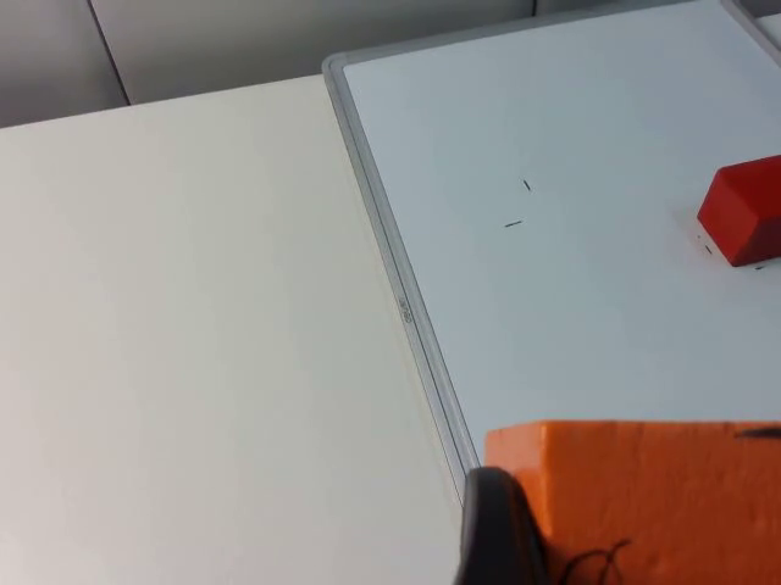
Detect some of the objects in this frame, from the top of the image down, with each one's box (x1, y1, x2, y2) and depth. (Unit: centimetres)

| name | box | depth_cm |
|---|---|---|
| whiteboard | [343, 0, 781, 459] | 57.6 |
| red block | [698, 156, 781, 266] | 49.6 |

